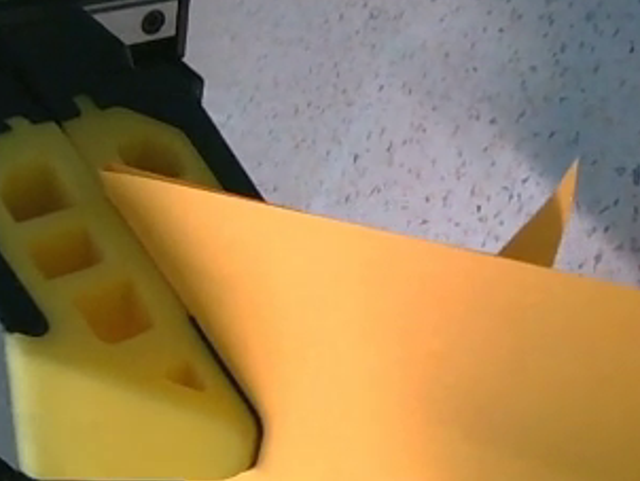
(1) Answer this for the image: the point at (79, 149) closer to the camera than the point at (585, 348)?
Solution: No.
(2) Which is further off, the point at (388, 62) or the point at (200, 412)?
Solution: The point at (388, 62).
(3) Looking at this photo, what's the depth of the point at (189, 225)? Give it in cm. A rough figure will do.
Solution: 13 cm.
